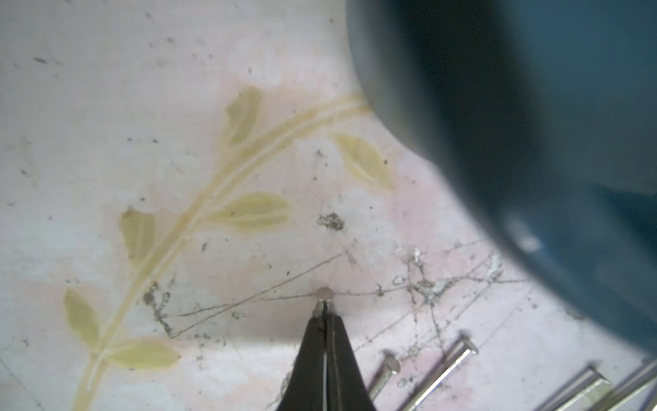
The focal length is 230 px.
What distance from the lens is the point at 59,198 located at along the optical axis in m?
0.08

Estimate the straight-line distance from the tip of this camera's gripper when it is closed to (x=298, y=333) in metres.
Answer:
0.01

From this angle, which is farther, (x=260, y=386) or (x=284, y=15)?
(x=260, y=386)

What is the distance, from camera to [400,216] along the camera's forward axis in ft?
0.28

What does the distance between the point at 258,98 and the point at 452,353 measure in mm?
125

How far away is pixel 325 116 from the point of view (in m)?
0.07

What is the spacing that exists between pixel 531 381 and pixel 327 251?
0.11 metres

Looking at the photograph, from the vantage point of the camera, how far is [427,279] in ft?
0.30

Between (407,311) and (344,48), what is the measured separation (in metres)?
0.09

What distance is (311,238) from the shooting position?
0.09 m

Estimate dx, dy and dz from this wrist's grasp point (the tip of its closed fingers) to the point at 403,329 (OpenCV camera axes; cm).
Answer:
(3.3, 0.0, 0.2)

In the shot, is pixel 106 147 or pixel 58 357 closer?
pixel 106 147

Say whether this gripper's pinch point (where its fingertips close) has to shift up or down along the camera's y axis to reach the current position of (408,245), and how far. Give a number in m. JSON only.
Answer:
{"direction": "up", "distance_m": 0.035}

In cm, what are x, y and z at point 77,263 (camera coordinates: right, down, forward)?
(-9.3, 2.2, 8.6)

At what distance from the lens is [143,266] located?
87 millimetres

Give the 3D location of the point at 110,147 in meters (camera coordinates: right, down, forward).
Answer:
(-0.071, -0.017, 0.076)

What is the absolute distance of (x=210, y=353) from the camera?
0.10 m

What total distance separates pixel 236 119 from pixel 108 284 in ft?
0.26

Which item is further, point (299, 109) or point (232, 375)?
point (232, 375)

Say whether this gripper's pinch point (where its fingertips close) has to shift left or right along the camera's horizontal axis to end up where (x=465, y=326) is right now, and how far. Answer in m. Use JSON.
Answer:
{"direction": "right", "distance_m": 0.060}

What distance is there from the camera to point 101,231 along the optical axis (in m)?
0.08

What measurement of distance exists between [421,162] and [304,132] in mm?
41

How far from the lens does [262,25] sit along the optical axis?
68mm

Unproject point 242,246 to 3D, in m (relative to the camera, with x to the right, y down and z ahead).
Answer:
(-0.031, 0.016, 0.086)

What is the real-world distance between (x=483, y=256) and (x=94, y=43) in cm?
14.7
